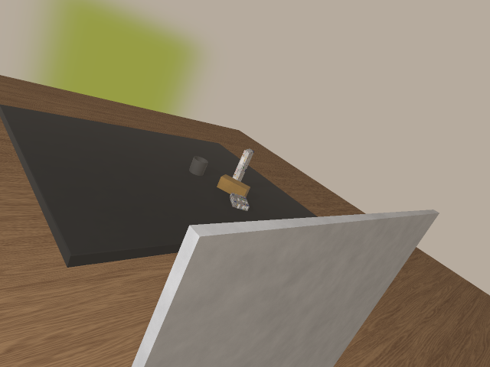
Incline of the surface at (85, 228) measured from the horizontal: 0°
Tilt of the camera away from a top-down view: 72°
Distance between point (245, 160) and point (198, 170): 17.3 centimetres
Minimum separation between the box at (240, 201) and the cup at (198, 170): 15.0 centimetres
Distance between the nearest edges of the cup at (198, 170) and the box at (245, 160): 10.4 centimetres
